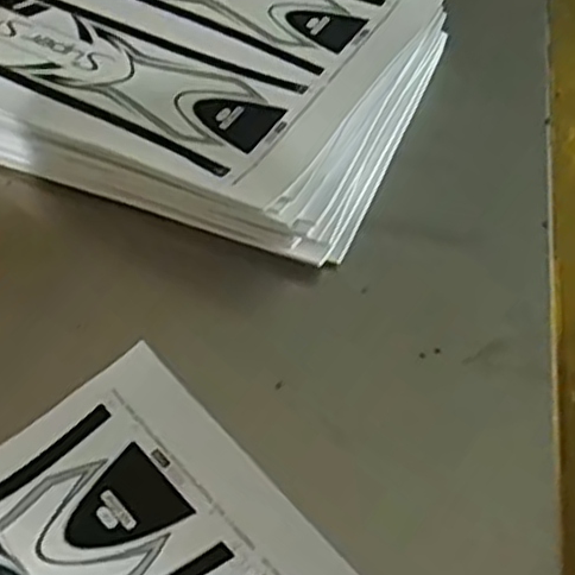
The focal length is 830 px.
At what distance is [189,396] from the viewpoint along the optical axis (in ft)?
1.331

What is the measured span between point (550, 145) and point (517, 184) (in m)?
0.038

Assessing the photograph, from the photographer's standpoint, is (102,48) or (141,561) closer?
(141,561)

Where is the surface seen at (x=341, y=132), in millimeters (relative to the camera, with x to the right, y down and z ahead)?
(32, -92, 491)

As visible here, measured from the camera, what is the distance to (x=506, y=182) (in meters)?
0.509

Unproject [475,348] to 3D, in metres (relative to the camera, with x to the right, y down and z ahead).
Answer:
(0.097, 0.031, 0.436)

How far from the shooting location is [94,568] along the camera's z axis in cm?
34.8

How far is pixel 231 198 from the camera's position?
43.5 centimetres

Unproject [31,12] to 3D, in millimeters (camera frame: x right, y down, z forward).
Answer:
(-170, -182, 538)

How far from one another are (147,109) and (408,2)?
0.198 m

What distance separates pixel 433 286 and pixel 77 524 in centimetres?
21.2

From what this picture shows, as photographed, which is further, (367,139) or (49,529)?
(367,139)

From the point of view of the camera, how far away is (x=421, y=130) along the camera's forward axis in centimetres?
55.2

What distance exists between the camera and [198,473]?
382mm

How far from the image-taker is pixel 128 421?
0.397 m

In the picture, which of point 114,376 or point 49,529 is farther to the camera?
point 114,376

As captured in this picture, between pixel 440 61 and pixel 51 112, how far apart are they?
0.277m

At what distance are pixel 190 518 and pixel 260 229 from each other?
0.524ft

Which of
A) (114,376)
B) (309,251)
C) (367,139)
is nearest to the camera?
(114,376)

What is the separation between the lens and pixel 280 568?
35.7 centimetres

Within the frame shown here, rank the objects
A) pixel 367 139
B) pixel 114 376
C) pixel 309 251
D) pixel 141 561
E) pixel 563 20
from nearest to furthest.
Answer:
pixel 141 561, pixel 114 376, pixel 309 251, pixel 367 139, pixel 563 20

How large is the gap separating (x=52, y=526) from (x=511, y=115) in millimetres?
386

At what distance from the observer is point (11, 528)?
0.355m
